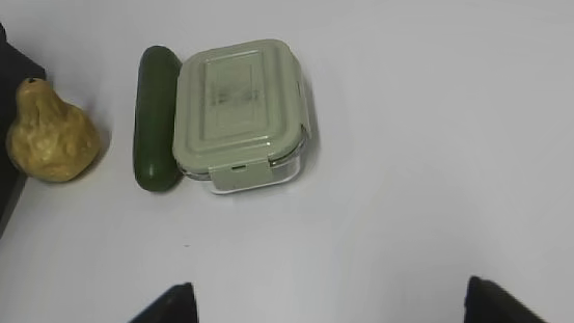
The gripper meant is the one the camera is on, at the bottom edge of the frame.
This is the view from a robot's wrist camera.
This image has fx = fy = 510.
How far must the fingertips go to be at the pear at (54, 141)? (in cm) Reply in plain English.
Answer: Measured at the fingertips, my distance to the pear at (54, 141) is 38.4 cm.
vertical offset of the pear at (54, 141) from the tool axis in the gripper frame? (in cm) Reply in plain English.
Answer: The gripper's vertical error to the pear at (54, 141), expressed in its own frame, is 4.8 cm down.
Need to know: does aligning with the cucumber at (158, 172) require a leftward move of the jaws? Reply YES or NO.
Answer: YES
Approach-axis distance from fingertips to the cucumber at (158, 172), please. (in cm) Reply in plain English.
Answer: Projected onto the approach axis, the distance from the fingertips to the cucumber at (158, 172) comes to 29.4 cm.
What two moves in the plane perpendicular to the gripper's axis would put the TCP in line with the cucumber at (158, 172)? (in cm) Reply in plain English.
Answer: To center the cucumber at (158, 172) on the tool axis, the gripper moves 13.3 cm left and 6.9 cm down.
